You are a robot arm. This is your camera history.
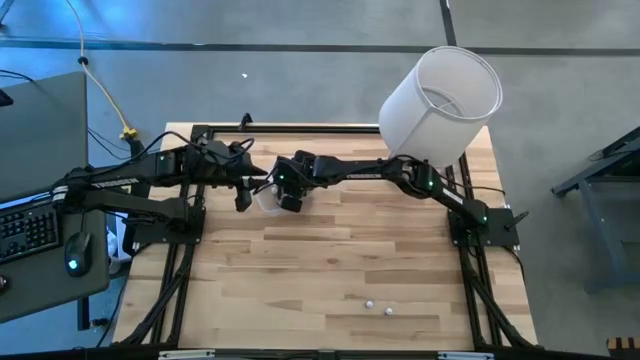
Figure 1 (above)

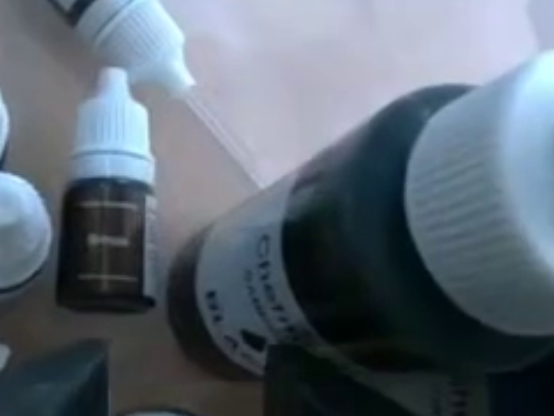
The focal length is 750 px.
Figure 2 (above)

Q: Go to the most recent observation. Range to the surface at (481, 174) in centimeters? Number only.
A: 6.7
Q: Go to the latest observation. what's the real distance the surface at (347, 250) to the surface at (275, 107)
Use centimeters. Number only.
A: 9.5
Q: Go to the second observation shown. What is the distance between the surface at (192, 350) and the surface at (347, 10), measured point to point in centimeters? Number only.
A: 9.2
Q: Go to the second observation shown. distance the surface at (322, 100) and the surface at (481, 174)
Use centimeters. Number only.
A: 11.2
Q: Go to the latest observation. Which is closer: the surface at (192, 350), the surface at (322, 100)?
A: surface at (192, 350)
